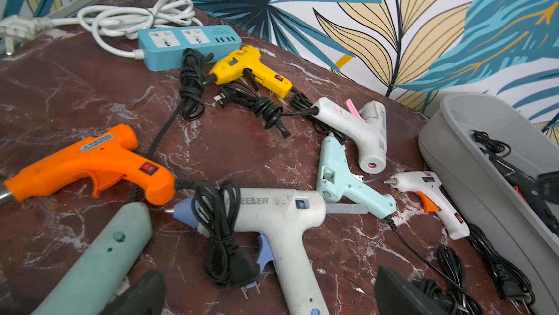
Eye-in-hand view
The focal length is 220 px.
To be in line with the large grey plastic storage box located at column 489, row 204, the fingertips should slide 34.0 cm to the right.
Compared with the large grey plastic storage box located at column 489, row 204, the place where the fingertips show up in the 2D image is lower.
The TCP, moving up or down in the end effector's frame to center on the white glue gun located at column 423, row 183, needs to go 12.2 cm down.
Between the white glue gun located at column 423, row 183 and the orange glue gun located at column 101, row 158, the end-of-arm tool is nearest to the orange glue gun.
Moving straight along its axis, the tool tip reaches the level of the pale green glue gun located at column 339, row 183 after 19.0 cm.
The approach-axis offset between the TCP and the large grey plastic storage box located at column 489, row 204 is 20.9 cm.
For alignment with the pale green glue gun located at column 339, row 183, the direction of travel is right.
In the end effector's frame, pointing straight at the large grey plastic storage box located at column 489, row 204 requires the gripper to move down.
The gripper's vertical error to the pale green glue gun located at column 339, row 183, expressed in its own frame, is 8.5 cm down.
